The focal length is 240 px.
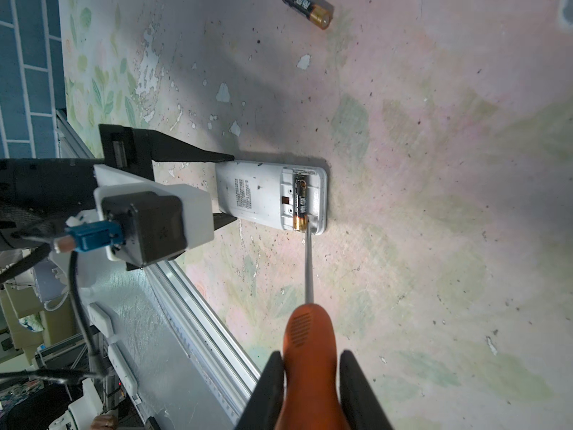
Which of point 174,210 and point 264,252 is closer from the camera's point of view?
point 174,210

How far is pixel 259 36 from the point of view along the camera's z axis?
0.217m

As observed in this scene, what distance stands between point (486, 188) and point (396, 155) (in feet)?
0.179

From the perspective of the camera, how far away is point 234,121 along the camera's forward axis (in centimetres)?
25.5

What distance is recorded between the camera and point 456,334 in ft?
0.500

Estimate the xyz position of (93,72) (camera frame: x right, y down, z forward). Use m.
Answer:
(-0.321, -0.222, 0.449)

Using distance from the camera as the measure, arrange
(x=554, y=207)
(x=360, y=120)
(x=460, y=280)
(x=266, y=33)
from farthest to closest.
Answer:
(x=266, y=33), (x=360, y=120), (x=460, y=280), (x=554, y=207)

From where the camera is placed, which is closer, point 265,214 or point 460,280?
point 460,280

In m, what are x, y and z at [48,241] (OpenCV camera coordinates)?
(-0.156, 0.017, 0.174)

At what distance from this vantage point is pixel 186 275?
376 millimetres

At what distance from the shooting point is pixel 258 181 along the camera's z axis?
222mm

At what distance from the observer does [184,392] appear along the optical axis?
45.3cm

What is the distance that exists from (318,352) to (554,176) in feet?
0.474

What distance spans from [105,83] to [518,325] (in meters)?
0.583

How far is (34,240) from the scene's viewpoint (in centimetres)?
17.1

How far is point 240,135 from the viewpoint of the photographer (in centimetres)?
25.2

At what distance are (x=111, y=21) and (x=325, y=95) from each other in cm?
37.6

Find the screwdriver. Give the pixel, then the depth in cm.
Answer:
(309, 357), 7.8 cm
